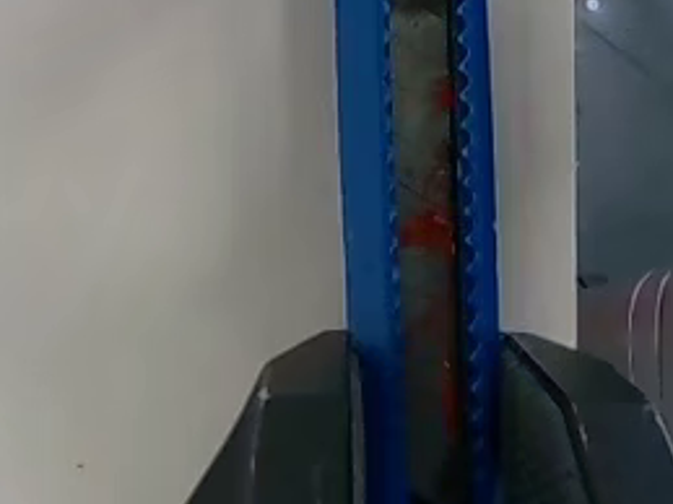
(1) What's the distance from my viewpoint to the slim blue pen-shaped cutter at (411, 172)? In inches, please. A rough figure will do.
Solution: That's 4 in.
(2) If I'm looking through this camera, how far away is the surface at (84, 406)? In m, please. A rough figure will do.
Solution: Its depth is about 0.11 m.
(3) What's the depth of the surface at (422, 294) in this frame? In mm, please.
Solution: The camera is 98 mm from the surface at (422, 294).
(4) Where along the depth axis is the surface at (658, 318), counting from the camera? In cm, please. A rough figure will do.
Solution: Roughly 40 cm from the viewpoint.
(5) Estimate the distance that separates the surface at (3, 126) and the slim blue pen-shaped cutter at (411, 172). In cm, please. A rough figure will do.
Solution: About 5 cm.
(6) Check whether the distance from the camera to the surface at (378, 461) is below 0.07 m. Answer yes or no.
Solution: No.
